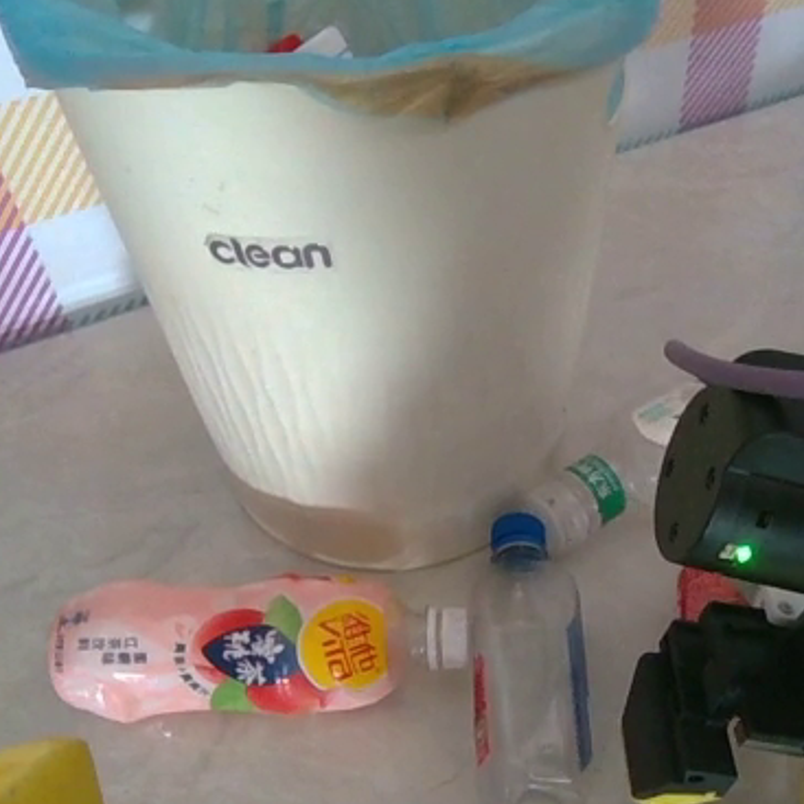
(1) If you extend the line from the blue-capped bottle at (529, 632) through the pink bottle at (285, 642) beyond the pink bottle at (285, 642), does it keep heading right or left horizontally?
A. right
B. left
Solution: B
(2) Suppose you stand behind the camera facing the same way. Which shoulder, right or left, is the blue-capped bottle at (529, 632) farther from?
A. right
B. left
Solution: B
